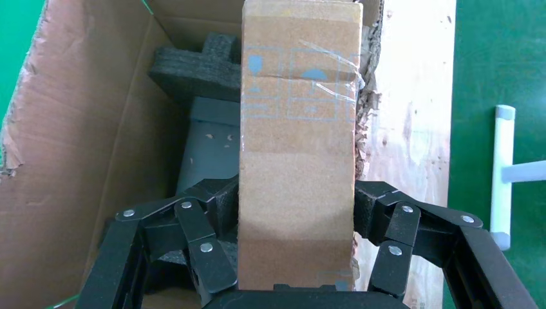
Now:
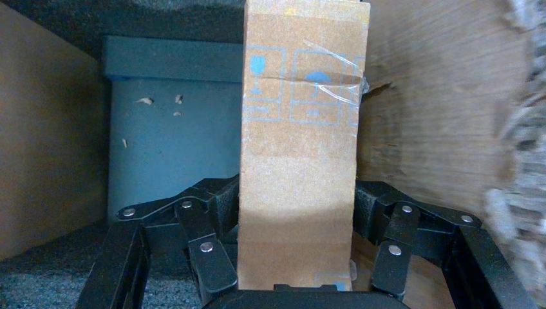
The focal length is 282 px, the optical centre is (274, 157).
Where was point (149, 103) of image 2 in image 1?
[210, 137]
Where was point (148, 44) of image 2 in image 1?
[217, 102]
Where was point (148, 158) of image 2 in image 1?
[204, 172]
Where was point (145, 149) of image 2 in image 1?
[203, 166]
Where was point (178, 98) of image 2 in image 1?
[229, 137]
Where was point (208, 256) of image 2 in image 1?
on the gripper
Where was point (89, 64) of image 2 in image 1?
[177, 110]
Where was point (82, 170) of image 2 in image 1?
[161, 175]
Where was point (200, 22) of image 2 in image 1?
hidden
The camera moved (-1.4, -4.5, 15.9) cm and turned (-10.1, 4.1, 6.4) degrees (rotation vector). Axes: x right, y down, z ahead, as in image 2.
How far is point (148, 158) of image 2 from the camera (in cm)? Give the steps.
Match in image 1: (204, 172)
Lens distortion: small
Without the rotation = (204, 172) rotated by (10.1, -4.1, -6.4) degrees = (181, 131)
Parallax in x = 181 - 148 = 33 px
Pixels from centre = 181 - 274 = -93 px
Depth = (focal length × move right - pixels from centre × move ahead) / parallax = (282 × (-1.4) - (-93) × 15.9) / 33 = (-394.8 - (-1478.7)) / 33 = 1083.9 / 33 = 32.8 cm
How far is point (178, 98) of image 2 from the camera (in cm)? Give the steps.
Match in image 1: (229, 137)
Lens distortion: small
Without the rotation = (229, 137) rotated by (10.1, -4.1, -6.4) degrees = (202, 92)
Parallax in x = 202 - 178 = 24 px
Pixels from centre = 202 - 274 = -72 px
Depth = (focal length × move right - pixels from centre × move ahead) / parallax = (282 × (-1.4) - (-72) × 15.9) / 24 = (-394.8 - (-1144.8)) / 24 = 750 / 24 = 31.2 cm
